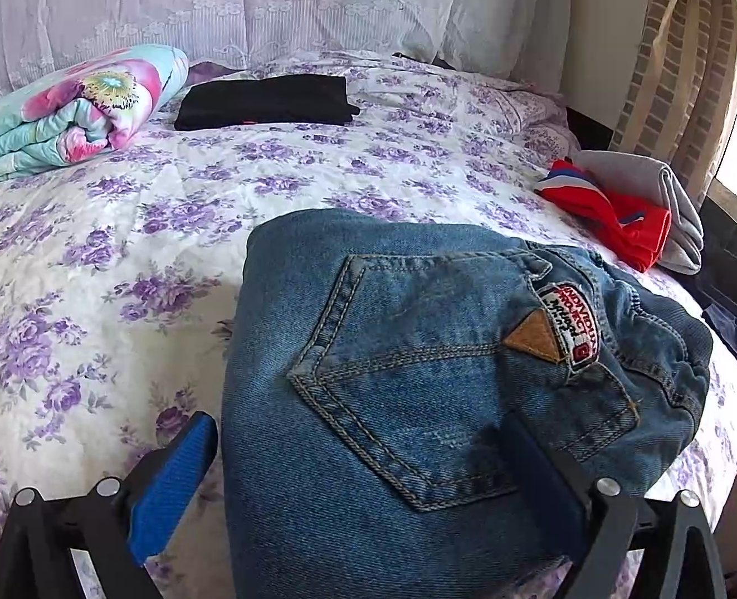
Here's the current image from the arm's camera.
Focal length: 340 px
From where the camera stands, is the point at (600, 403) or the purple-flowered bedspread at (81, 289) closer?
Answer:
That's the point at (600, 403).
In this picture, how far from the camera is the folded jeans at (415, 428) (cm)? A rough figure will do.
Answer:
Looks like 10 cm.
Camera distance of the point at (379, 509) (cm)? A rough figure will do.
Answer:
It's roughly 8 cm from the lens.
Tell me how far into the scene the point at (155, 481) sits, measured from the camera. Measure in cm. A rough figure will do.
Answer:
It's about 6 cm away.
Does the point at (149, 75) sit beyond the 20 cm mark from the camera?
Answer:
Yes
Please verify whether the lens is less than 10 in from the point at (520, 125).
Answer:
No
